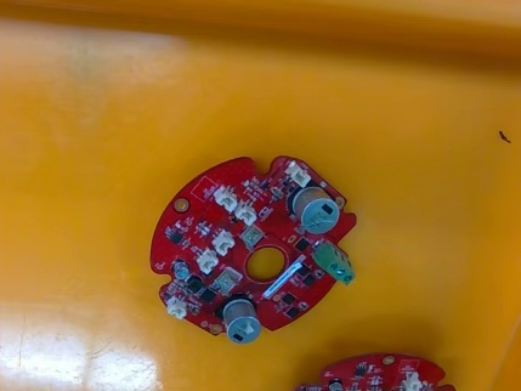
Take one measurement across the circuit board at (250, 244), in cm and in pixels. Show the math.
Real span: about 9.1 cm
Edges: (181, 319), (317, 173)
Span in the image = sqrt((317 - 181)^2 + (319 - 173)^2) = 200 px
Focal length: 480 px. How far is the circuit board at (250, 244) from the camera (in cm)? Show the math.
Distance = focal length * real span / span in the image = 480 * 9.1 / 200 = 21.8 cm
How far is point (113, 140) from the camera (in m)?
0.204
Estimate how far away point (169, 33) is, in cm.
18.7
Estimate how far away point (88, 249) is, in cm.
22.4
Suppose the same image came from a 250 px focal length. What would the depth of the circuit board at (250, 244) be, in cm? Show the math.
Distance = focal length * real span / span in the image = 250 * 9.1 / 200 = 11.4 cm
